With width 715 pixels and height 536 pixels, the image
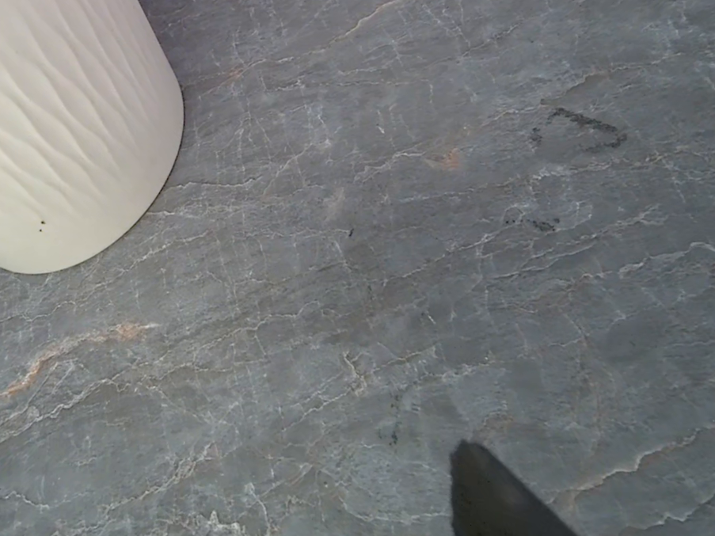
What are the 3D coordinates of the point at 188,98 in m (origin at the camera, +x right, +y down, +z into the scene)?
(-0.139, -0.132, 0.415)

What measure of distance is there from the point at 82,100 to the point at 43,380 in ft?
0.640

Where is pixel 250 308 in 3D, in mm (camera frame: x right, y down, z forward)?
(-71, 24, 350)

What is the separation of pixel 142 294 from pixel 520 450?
23.9cm

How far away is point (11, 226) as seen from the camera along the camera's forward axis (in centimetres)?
29.0

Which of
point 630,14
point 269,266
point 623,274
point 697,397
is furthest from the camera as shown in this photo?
point 630,14

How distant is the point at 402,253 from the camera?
352 mm

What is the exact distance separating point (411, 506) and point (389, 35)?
0.295 metres

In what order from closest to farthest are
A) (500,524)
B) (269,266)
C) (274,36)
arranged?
(500,524) → (269,266) → (274,36)

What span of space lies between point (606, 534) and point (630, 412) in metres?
0.053

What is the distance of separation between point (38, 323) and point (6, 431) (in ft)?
0.230

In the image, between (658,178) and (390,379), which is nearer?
(390,379)

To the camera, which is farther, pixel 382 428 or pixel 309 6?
pixel 309 6

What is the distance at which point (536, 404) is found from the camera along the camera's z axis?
0.319m

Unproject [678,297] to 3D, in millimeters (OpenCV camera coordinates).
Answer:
(156, 9, 329)

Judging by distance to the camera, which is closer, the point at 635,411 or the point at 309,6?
the point at 635,411

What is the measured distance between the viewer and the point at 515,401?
32.0 centimetres

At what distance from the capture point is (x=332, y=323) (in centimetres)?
34.2

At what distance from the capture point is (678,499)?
0.991 feet

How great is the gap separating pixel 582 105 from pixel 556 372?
0.517 ft

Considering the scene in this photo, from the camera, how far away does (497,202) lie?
356 mm

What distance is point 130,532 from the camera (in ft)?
1.036

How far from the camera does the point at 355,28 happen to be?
0.416 meters
